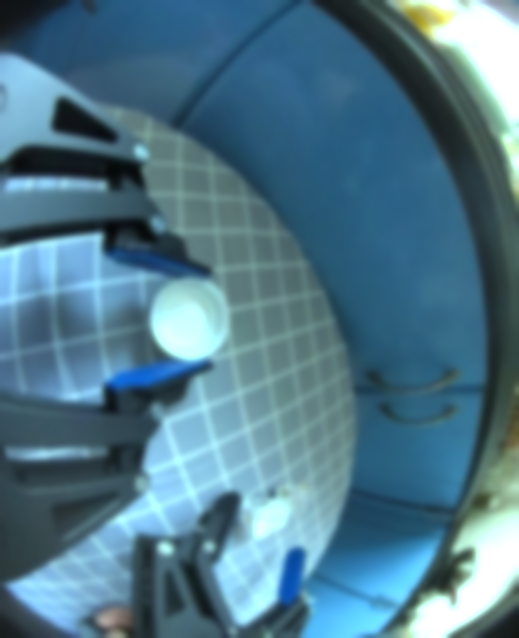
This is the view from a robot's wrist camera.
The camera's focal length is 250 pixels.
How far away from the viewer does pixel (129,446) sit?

approximately 6.3 cm

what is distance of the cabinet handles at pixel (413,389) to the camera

approximately 21.5 cm

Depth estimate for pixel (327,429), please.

approximately 20.8 cm

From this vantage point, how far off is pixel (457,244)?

approximately 12.2 cm

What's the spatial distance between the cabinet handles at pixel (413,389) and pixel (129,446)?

approximately 25.5 cm

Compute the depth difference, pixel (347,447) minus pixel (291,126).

approximately 9.4 cm

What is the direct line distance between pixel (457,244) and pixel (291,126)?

approximately 14.2 cm

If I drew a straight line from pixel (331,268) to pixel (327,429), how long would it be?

approximately 14.6 cm

